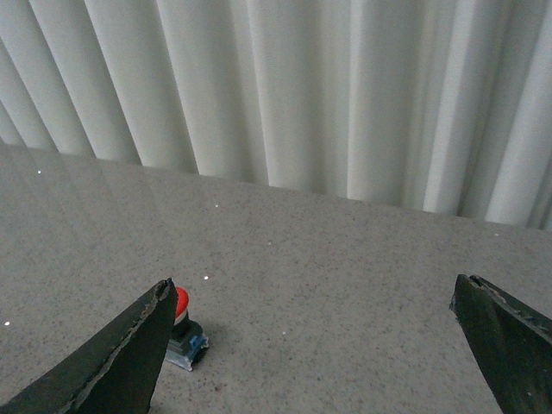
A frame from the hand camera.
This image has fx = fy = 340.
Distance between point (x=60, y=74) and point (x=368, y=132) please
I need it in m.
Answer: roughly 0.609 m
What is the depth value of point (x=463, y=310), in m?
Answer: Depth: 0.096 m.
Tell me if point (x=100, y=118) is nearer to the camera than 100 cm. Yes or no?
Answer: yes
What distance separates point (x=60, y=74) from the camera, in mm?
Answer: Maybe 672 mm.
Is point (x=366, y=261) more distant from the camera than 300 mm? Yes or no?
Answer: yes
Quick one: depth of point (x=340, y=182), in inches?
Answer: Roughly 22.7 in from the viewpoint.
